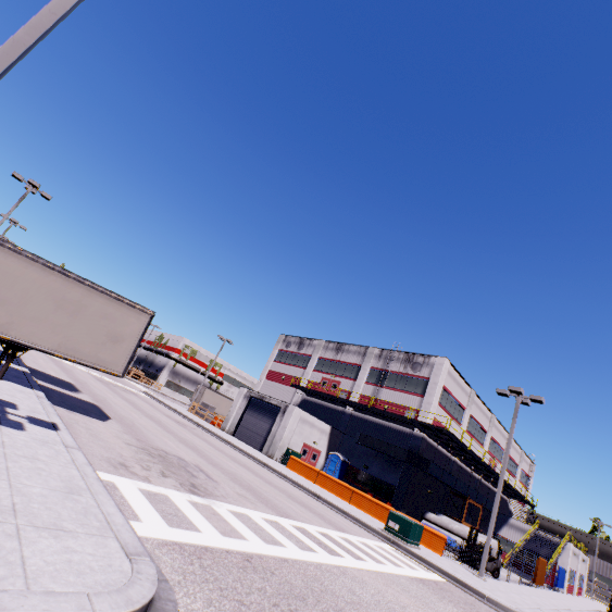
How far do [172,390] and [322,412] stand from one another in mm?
39659

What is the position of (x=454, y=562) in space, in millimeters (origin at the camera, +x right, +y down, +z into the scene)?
(8164, 14159, 19025)

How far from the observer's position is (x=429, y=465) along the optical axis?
29.5 metres

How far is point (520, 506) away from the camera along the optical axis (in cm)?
5372

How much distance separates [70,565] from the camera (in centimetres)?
367

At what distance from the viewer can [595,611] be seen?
30593 millimetres

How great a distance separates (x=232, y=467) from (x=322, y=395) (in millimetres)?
20238

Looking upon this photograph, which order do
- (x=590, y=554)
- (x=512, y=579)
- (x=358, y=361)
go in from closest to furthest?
(x=512, y=579) → (x=358, y=361) → (x=590, y=554)

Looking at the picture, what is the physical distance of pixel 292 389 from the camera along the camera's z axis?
44101 millimetres

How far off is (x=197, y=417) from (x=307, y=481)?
17011 millimetres

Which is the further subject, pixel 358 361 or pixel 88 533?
pixel 358 361

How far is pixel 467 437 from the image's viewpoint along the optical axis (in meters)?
38.6

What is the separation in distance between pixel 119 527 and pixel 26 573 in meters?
1.82

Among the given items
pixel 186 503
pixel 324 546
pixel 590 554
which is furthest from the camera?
pixel 590 554

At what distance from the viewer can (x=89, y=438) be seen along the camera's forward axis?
10155 millimetres

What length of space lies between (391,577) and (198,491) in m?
6.60

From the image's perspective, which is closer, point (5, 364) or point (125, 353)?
point (5, 364)

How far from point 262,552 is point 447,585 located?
10.3 metres

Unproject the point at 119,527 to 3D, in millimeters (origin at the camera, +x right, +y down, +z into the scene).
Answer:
(-2739, 3261, 4958)

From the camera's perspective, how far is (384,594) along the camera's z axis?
878 centimetres

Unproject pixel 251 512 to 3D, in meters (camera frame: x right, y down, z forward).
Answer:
(-1.68, 6.39, 10.53)

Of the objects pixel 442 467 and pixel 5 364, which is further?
pixel 442 467

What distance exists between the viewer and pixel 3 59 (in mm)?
4496
